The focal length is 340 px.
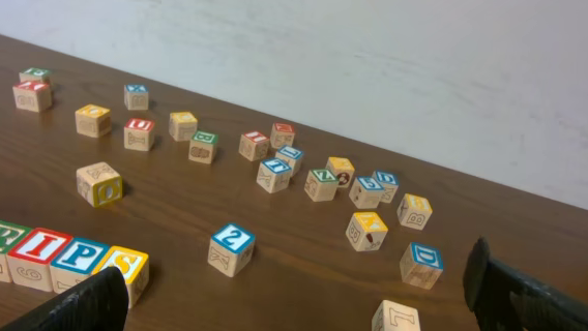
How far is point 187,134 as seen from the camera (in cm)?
47.2

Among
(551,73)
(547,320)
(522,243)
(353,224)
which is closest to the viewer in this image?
(547,320)

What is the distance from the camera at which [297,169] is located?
468mm

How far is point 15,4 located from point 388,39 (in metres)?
0.69

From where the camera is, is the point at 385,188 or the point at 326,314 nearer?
the point at 326,314

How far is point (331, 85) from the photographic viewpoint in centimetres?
58.5

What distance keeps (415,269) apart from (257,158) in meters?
0.25

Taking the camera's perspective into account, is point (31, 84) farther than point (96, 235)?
Yes

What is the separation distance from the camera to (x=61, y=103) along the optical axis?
48.4 centimetres

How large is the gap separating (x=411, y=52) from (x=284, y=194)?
1.040 ft

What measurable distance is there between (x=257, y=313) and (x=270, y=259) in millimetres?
62

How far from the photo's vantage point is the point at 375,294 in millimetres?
319

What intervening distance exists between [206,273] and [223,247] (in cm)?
3.1

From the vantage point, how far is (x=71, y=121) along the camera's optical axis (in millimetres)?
450

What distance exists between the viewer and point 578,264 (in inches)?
17.57

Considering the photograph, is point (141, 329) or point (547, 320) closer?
point (547, 320)

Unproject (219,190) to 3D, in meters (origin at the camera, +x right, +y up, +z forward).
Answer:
(-0.088, -0.030, 0.398)

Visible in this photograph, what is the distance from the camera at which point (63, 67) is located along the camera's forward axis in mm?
593

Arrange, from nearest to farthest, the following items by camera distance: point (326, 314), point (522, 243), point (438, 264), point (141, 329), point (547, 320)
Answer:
point (547, 320) → point (141, 329) → point (326, 314) → point (438, 264) → point (522, 243)

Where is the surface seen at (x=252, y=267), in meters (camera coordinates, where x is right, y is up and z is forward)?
(-0.039, -0.095, 0.311)

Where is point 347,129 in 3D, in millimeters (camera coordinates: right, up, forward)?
(97, 65, 618)

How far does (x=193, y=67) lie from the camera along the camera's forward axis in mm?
618

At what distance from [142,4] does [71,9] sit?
14.7cm
